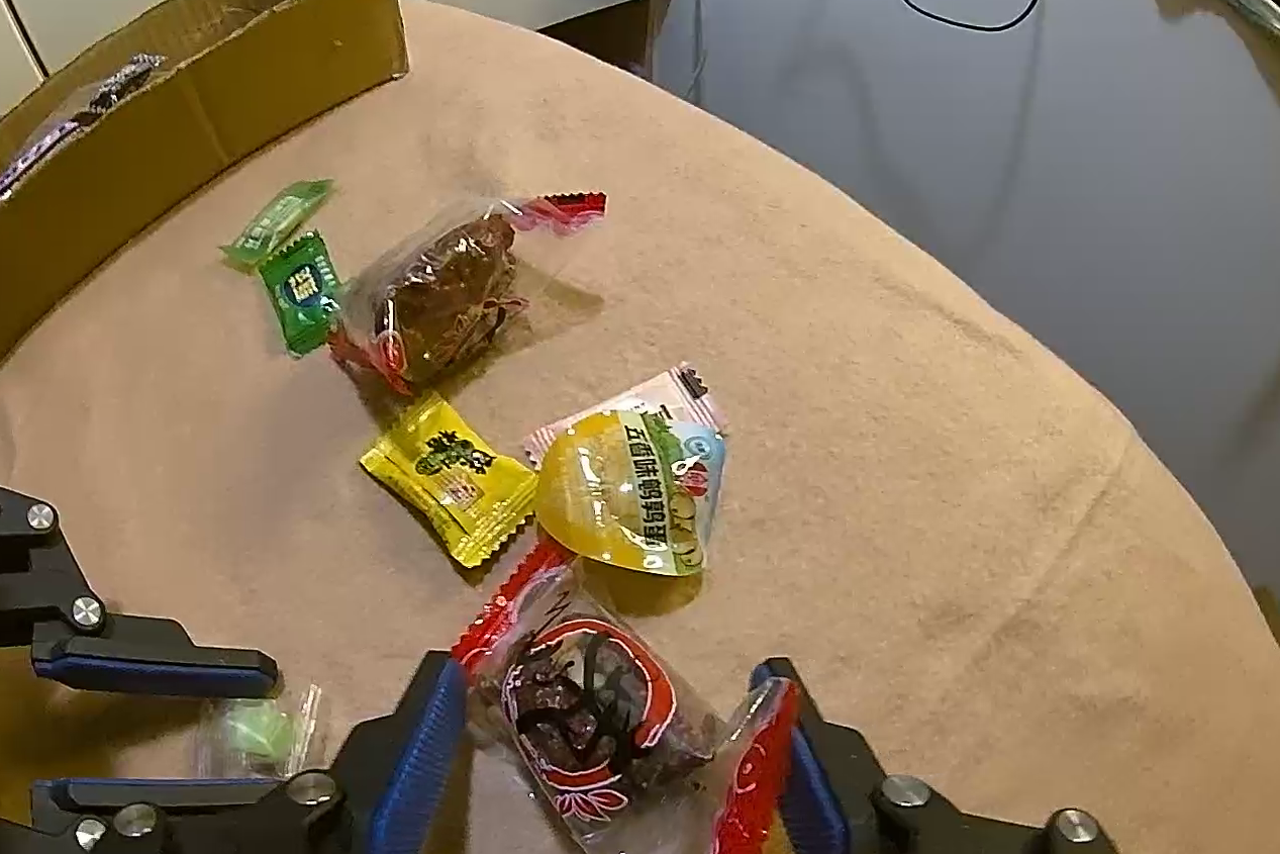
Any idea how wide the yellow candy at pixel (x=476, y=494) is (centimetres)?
2.2
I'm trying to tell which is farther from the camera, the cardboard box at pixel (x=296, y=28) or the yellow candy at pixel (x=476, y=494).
cardboard box
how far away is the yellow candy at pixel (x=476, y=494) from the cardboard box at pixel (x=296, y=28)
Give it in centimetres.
21.7
